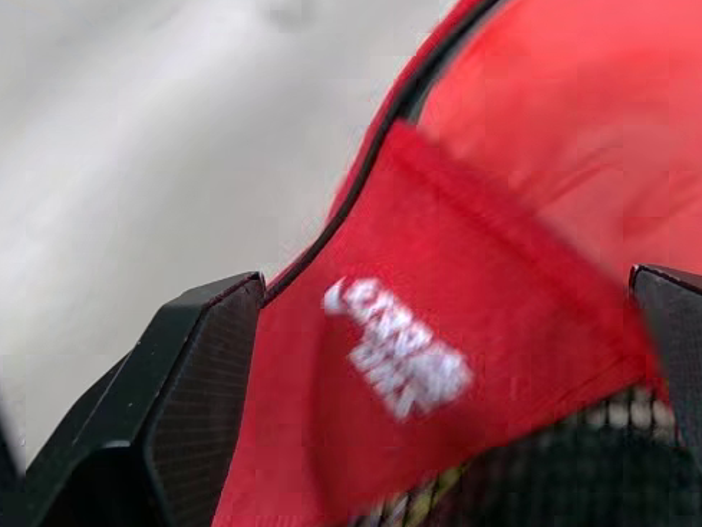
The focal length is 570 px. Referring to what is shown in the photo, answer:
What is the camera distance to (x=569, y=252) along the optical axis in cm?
11.2

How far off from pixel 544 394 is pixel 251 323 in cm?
5.5

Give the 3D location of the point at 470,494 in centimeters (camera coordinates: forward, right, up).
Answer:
(9.9, 2.1, -4.0)

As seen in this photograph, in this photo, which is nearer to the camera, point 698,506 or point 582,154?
point 698,506

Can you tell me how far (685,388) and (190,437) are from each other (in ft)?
0.24

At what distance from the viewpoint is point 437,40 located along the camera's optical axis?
0.16 meters

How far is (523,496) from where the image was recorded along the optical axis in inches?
3.71

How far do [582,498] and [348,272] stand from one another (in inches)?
2.56

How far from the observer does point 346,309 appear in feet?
0.41

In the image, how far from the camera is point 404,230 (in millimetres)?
129

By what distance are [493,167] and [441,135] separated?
17 mm

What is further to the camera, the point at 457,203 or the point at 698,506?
the point at 457,203

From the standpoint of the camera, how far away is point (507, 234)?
0.12 meters

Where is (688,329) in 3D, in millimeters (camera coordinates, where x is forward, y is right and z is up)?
(82, 51, -10)

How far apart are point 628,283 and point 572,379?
0.02 m

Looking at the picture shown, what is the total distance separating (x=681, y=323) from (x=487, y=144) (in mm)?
66

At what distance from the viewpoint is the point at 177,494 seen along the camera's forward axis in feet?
0.22

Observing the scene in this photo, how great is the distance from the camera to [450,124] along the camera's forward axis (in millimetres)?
142

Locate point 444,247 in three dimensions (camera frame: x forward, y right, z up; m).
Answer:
(0.123, 0.020, 0.004)

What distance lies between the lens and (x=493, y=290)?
4.51 inches
